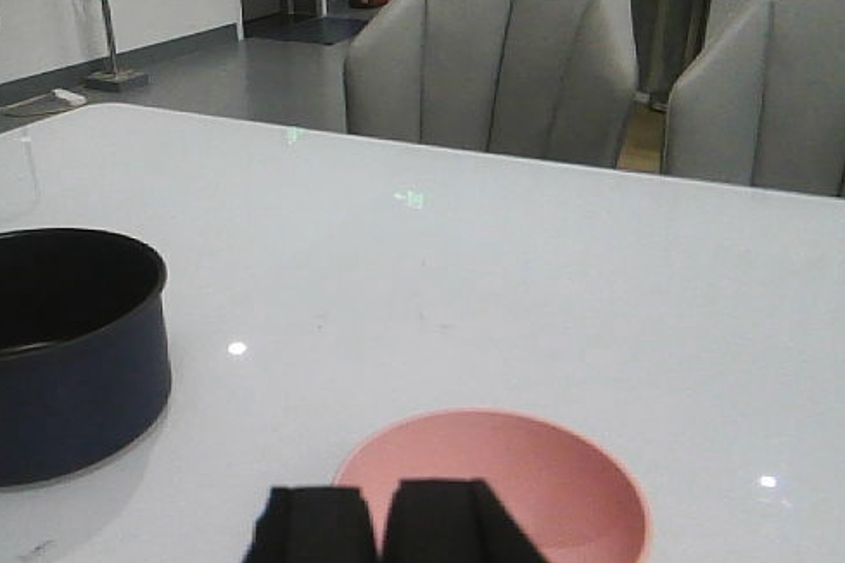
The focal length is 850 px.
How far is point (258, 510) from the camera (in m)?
0.45
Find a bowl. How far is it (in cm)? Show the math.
Pixel: (574, 499)
Endpoints: (356, 448), (648, 540)
Apparent size = sqrt((648 - 356)^2 + (540 - 448)^2) = 306 px
Actual size: about 13.2 cm
Distance from the camera = focal length * actual size / apparent size = 850 * 13.2 / 306 = 36.7 cm
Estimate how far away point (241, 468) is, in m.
0.48
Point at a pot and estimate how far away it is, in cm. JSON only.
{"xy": [6, 408], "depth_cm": 43.1}
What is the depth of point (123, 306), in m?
0.57
